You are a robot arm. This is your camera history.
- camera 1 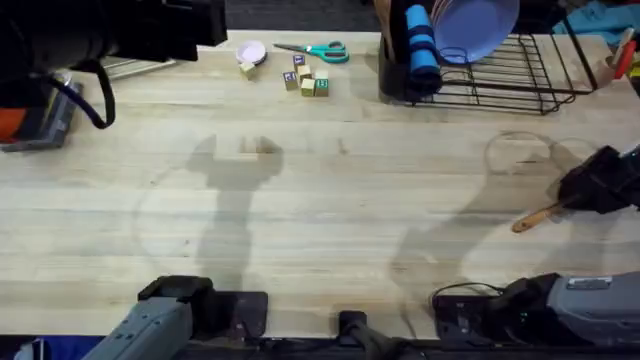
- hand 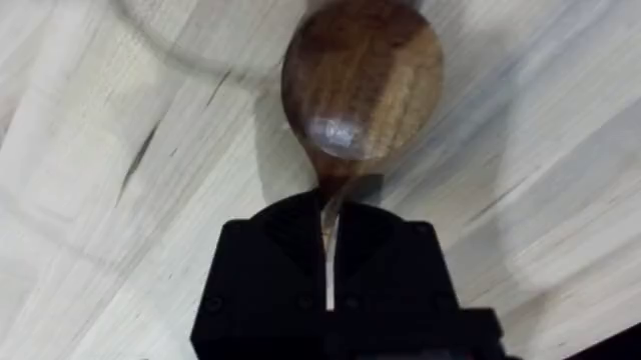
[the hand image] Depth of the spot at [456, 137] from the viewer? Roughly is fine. 0.19 meters
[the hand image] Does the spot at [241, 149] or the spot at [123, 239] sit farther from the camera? the spot at [123, 239]
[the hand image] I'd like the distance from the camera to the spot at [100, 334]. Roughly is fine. 0.27 meters
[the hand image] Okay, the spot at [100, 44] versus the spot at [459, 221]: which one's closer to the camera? the spot at [100, 44]
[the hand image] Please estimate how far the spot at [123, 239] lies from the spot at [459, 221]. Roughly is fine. 0.20 meters
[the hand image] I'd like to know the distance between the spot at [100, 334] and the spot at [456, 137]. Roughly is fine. 0.29 meters
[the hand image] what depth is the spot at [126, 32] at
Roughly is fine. 0.16 meters
